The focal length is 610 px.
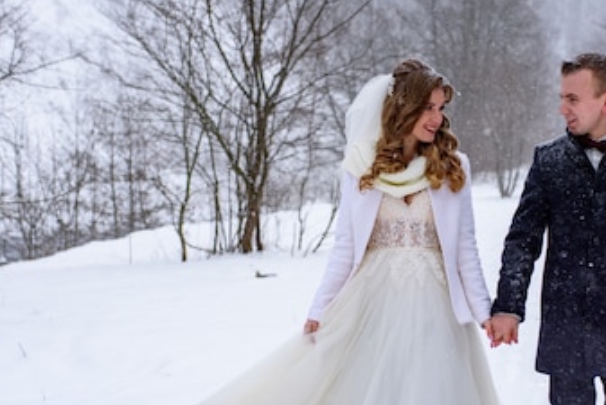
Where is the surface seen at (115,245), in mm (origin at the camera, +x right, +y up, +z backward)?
(-4418, -1079, -15525)

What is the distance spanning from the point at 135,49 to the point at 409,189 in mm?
10304

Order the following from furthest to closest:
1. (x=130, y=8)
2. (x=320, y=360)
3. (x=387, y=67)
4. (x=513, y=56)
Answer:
(x=513, y=56) > (x=387, y=67) > (x=130, y=8) > (x=320, y=360)

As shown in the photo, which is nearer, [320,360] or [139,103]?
[320,360]

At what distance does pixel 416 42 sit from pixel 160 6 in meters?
19.1

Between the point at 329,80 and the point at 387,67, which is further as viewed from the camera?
the point at 387,67

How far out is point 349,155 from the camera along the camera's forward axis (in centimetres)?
291

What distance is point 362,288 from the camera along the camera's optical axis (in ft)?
9.30

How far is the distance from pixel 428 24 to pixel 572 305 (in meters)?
27.6

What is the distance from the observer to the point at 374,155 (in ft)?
9.48

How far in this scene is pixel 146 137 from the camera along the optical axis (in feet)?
45.7

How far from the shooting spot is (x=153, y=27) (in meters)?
11.1

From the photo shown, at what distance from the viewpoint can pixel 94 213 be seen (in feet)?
63.8

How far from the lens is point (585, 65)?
2.39m

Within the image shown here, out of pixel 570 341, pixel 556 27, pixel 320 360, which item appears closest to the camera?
pixel 570 341

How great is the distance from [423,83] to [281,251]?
9327 mm

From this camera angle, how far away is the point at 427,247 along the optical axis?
9.27ft

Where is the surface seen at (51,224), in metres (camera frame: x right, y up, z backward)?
(-7.36, -0.71, -19.50)

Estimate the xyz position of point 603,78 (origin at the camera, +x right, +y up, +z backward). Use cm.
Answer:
(120, 50, -237)

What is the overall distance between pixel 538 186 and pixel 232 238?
34.0 ft

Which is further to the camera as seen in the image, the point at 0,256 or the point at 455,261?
the point at 0,256

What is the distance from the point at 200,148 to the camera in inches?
489

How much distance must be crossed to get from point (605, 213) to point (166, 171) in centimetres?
1208
